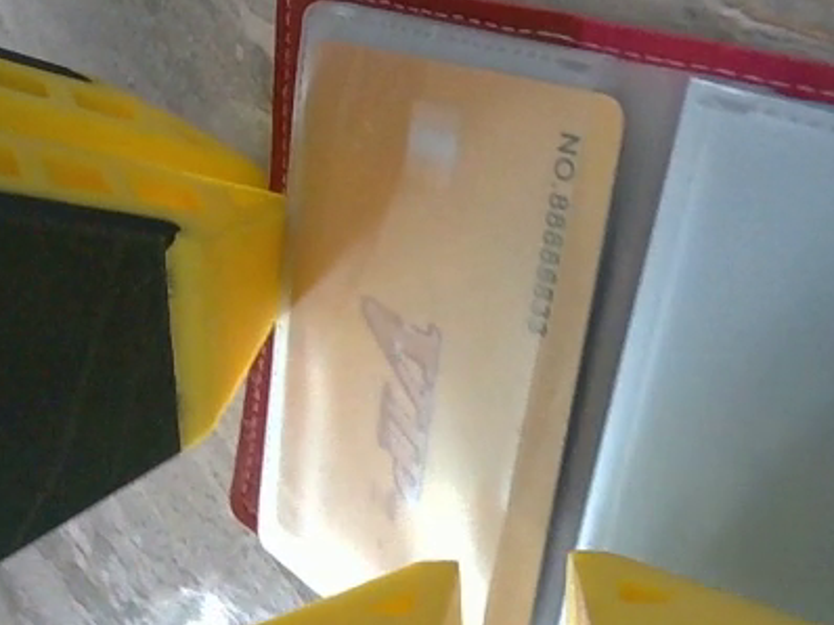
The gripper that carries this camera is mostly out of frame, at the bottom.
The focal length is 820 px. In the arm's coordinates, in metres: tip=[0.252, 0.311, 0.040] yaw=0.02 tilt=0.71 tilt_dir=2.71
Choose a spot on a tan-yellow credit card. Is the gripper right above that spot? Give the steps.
Tan-yellow credit card: at (449, 185)
Spot straight below the gripper: (589, 543)
Error right in the image ≈ -0.018 m
Error up in the image ≈ 0.045 m
Image right, in the arm's axes = (cos(yaw), sin(yaw)) = (cos(0.02), sin(0.02)) = (1.000, 0.020)
Image up, in the arm's axes = (-sin(yaw), cos(yaw)) = (-0.020, 1.000)
Move = error right × image right + error up × image up = -0.018 × (1.000, 0.020) + 0.045 × (-0.020, 1.000) = (-0.019, 0.045) m
Goal = tip + move = (0.252, 0.311) + (-0.019, 0.045) = (0.233, 0.356) m
Distance to move = √((-0.019)² + 0.045²) = 0.049 m
Lined up (within 0.02 m)? 0.049 ≥ 0.02, so no
